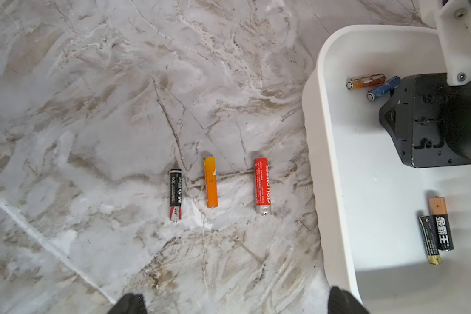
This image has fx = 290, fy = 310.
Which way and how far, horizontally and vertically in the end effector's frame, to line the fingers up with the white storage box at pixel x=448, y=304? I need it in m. right: 0.191 m, down: 0.150 m
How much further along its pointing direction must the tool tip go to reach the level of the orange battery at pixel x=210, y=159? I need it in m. roughly 0.165 m
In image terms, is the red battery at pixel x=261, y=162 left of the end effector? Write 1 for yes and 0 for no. 0
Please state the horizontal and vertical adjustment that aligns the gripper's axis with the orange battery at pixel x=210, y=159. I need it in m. left: 0.025 m, down: 0.042 m
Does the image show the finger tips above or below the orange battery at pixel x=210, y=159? below
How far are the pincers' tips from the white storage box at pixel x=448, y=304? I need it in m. roughly 0.266 m
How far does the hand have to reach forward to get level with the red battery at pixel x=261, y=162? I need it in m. roughly 0.167 m
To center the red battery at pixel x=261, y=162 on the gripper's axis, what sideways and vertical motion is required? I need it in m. right: 0.021 m, down: 0.046 m
